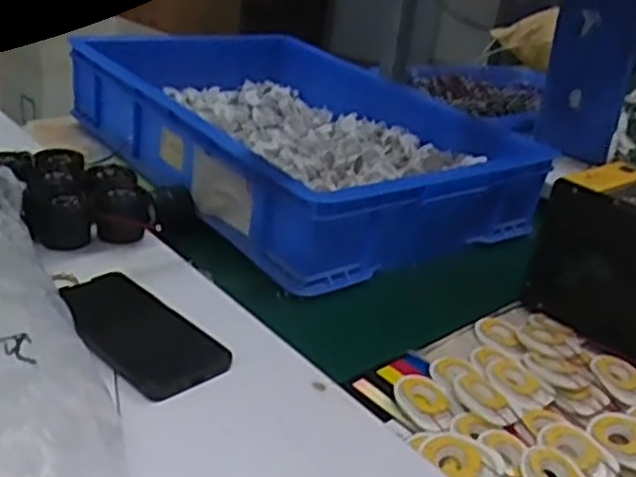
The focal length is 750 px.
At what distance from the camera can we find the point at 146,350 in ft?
1.900

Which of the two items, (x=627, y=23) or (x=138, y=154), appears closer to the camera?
(x=138, y=154)

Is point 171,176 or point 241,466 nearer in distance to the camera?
point 241,466

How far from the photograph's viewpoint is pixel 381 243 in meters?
0.832

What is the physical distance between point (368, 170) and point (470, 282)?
0.674ft

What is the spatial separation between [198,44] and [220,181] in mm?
483

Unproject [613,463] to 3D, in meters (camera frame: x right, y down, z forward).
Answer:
(0.223, 0.170, 0.575)

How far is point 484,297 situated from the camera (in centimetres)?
100.9

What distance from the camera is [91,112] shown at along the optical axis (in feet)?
3.623

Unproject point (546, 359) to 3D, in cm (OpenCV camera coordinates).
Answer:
(20.5, 10.8, 67.9)

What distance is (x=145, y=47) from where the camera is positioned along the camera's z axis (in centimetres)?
120.1

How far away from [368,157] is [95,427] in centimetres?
69.0

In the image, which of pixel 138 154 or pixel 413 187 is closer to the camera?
pixel 413 187

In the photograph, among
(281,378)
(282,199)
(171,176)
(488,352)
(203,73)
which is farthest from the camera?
(203,73)

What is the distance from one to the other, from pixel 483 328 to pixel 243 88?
73.0cm

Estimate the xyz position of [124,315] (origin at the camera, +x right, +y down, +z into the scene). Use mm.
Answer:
(-158, 63, 611)

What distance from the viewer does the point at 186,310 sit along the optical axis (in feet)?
2.090

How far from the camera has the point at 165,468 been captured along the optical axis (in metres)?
0.479

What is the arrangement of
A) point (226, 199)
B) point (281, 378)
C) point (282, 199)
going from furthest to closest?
point (226, 199)
point (282, 199)
point (281, 378)

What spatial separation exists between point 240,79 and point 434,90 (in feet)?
1.349

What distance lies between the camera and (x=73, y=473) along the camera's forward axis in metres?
0.419

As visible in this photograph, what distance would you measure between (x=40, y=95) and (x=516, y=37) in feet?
5.227

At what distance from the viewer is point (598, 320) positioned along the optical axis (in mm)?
729
